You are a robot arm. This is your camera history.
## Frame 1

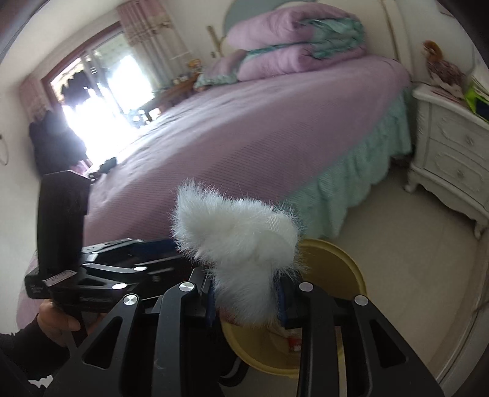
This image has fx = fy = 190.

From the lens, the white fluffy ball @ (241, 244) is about 84mm away.
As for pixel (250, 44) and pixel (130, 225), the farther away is pixel (250, 44).
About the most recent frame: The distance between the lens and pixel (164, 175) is 301mm.
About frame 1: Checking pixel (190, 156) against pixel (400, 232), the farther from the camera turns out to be pixel (400, 232).
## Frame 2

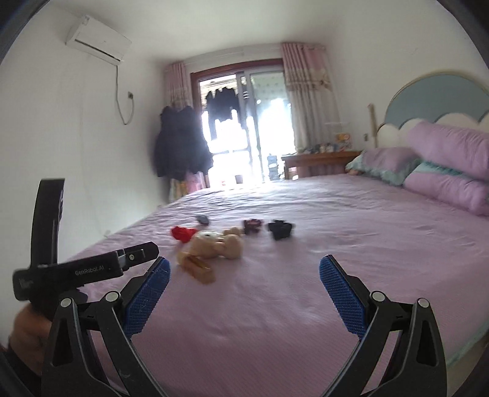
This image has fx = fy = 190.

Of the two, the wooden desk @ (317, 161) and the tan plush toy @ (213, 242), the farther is the wooden desk.
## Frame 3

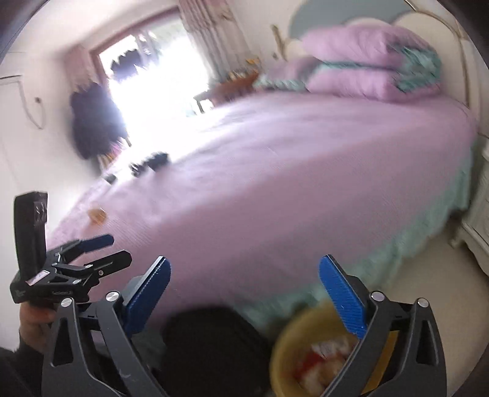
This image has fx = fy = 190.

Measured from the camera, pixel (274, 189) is 265mm away.
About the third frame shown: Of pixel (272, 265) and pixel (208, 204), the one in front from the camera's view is pixel (272, 265).
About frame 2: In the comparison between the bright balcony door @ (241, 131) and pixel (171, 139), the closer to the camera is pixel (171, 139).
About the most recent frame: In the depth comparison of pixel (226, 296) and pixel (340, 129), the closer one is pixel (226, 296).
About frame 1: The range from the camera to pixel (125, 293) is 92mm.
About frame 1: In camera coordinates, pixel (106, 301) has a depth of 87mm.
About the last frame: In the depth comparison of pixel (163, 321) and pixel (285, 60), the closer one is pixel (163, 321).
